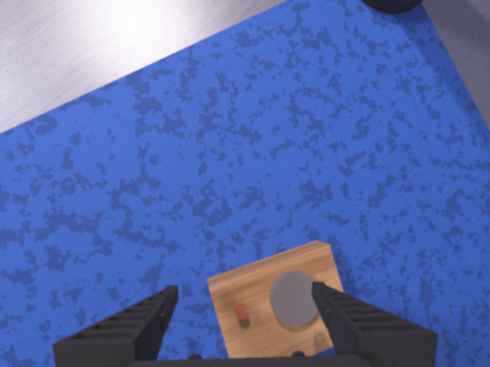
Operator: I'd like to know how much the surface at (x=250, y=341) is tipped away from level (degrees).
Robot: 0 degrees
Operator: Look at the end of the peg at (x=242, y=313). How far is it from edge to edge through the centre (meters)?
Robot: 0.007 meters
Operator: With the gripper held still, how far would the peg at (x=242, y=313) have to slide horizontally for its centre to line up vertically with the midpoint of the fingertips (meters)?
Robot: 0.023 meters
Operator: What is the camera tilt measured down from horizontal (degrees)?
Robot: 79 degrees
